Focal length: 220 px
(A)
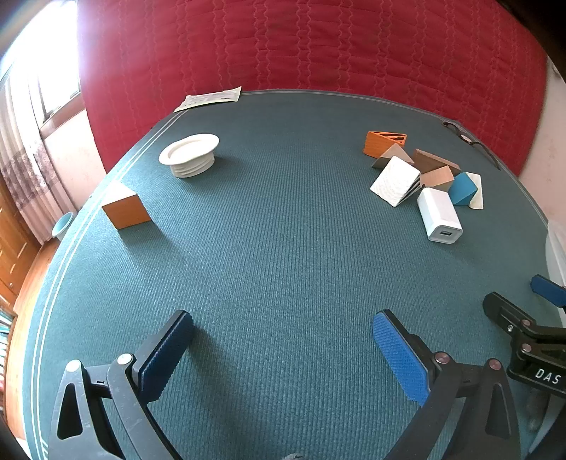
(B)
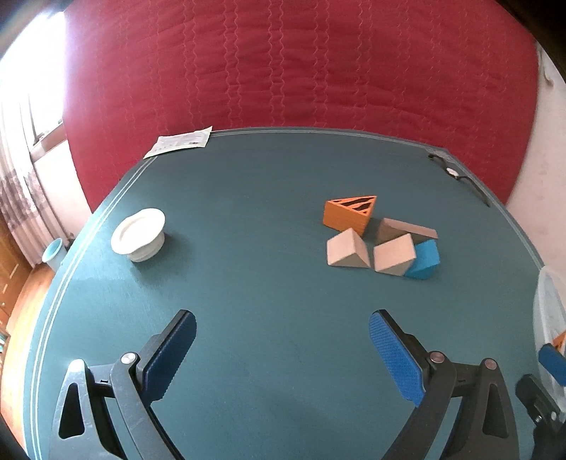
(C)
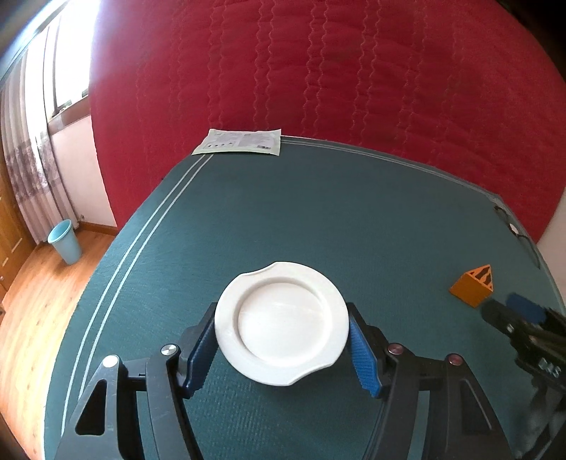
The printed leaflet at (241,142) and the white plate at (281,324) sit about 12.8 inches from each other.
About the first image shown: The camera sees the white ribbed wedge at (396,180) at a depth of 6.6 inches.
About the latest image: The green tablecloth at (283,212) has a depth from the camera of 8.8 inches.
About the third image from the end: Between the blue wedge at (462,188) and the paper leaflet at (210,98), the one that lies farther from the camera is the paper leaflet.
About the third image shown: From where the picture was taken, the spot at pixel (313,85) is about 13.0 inches away.
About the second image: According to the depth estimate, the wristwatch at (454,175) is 12.9 inches from the camera.
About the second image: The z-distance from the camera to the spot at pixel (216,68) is 13.9 inches.
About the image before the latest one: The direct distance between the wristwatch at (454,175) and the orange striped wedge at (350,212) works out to 13.2 inches.
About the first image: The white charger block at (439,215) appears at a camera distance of 5.3 inches.
